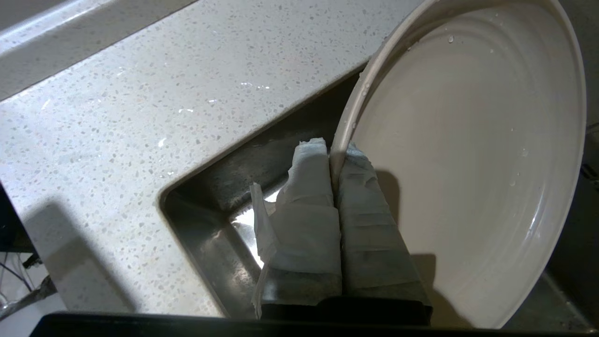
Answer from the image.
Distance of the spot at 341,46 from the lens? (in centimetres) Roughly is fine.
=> 31 centimetres
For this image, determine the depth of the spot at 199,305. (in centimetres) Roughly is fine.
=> 24 centimetres
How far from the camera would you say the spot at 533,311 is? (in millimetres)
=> 459 millimetres
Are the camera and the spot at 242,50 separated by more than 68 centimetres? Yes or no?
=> no
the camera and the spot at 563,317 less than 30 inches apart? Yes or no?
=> yes
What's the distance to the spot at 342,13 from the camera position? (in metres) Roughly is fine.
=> 0.32 metres
